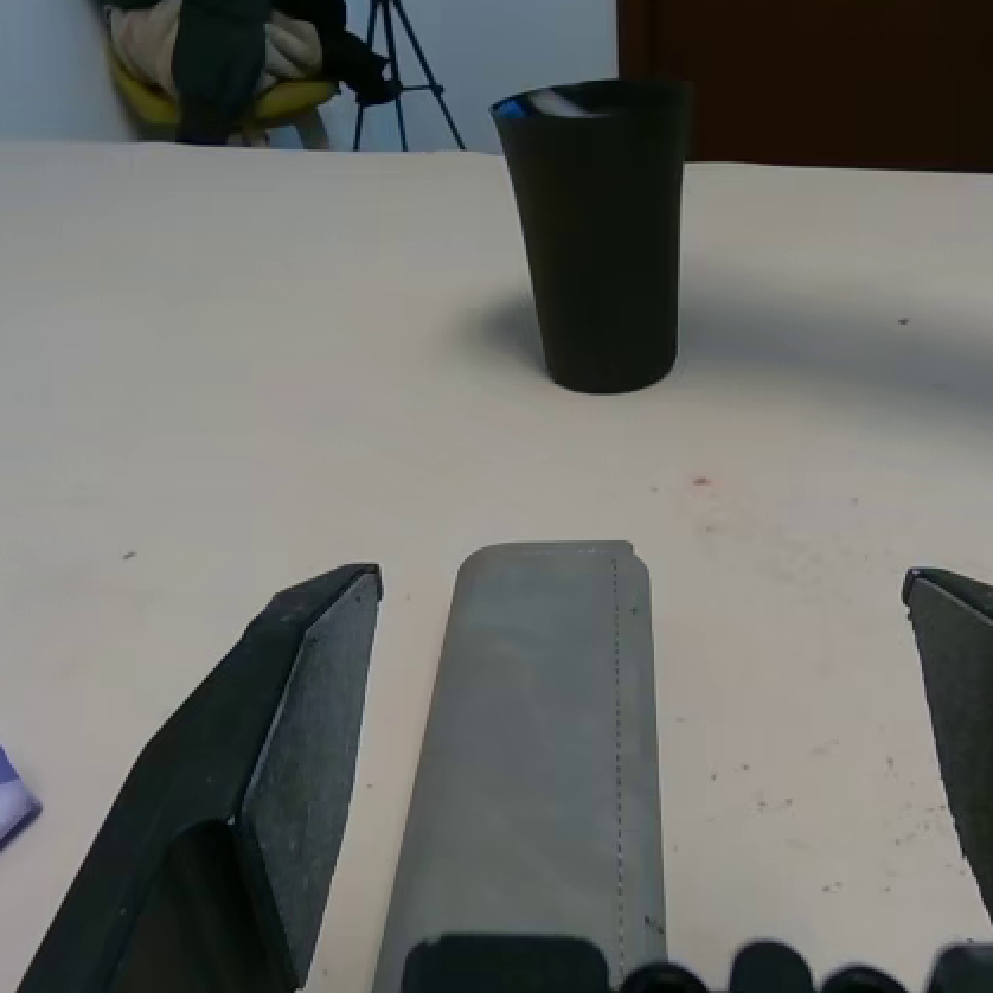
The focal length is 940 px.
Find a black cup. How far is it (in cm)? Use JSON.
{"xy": [593, 148], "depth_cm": 33.4}
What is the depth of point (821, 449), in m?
0.357
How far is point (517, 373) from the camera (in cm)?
42.9
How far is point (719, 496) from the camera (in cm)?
33.6
